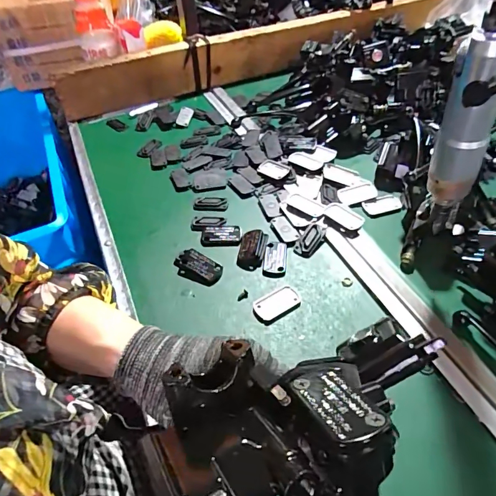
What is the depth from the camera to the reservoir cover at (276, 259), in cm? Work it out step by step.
Edges: (274, 242), (274, 277)
True span across the view: about 4.4 cm
Apparent span = 277 - 242 = 35 px
Focal length: about 400 px
Distance = focal length * true span / apparent span = 400 * 4.4 / 35 = 50.3 cm
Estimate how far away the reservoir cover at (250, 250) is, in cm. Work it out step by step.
Edges: (256, 229), (247, 270)
True span across the view: about 5.3 cm
Apparent span = sqrt((256 - 247)^2 + (270 - 229)^2) = 42 px
Distance = focal length * true span / apparent span = 400 * 5.3 / 42 = 50.5 cm
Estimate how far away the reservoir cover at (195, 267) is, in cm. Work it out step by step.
Edges: (177, 256), (218, 280)
True span across the view: about 5.7 cm
Apparent span = sqrt((218 - 177)^2 + (280 - 256)^2) = 48 px
Distance = focal length * true span / apparent span = 400 * 5.7 / 48 = 47.5 cm
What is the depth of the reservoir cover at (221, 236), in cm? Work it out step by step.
Edges: (200, 236), (241, 235)
True span across the view: about 5.3 cm
Apparent span = sqrt((241 - 200)^2 + (236 - 235)^2) = 41 px
Distance = focal length * true span / apparent span = 400 * 5.3 / 41 = 51.7 cm
